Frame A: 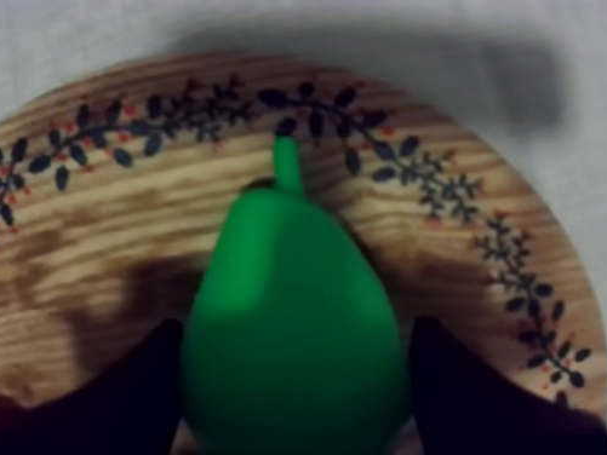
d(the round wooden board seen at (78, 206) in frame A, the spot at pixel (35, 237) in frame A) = 20 mm
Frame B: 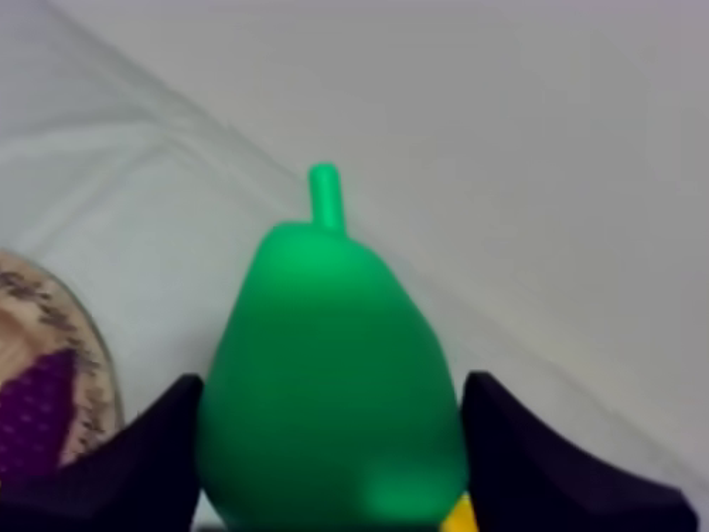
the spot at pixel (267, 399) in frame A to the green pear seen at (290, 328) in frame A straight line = 18 mm
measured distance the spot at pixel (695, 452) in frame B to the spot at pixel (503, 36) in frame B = 429 mm
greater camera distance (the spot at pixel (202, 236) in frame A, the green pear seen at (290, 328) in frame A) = the spot at pixel (202, 236) in frame A
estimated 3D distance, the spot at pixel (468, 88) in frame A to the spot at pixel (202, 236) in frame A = 99 mm
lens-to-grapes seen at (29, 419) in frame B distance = 319 mm
